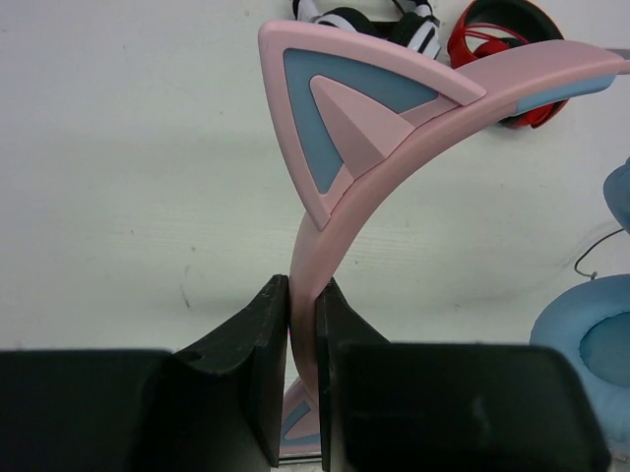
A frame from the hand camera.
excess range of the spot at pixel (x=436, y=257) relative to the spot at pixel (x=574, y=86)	35.5 centimeters
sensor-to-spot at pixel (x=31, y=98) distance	37.9 centimeters
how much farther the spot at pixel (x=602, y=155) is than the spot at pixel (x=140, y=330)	15.5 centimeters
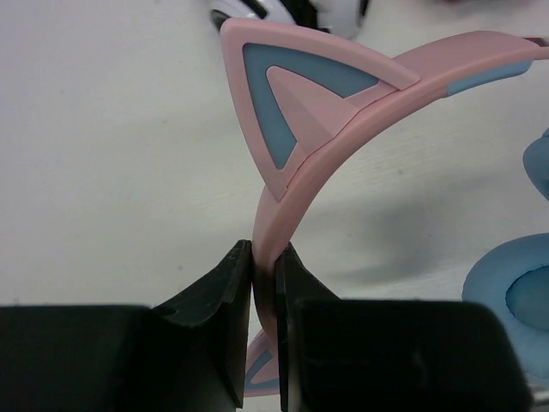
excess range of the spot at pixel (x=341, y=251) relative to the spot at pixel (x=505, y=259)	14.6 centimeters
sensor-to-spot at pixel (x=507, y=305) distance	17.5 centimeters
